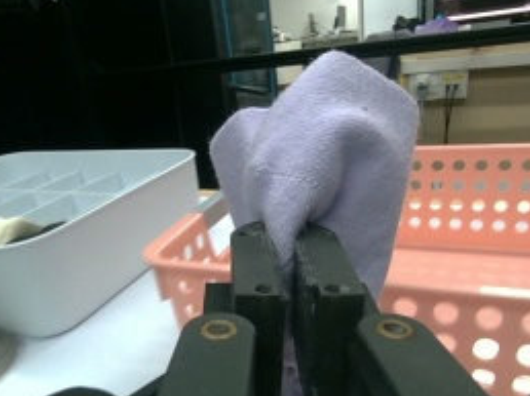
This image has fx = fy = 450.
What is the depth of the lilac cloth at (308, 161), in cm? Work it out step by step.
True span ~ 5.4 cm
Edges: (285, 275), (332, 52)
Span in the image = sqrt((332 - 285)**2 + (275 - 52)**2) = 228 px
Depth = focal length * true span / span in the image = 450 * 5.4 / 228 = 10.7 cm
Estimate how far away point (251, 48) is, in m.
1.74
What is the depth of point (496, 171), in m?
0.32
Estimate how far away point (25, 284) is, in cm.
29.9
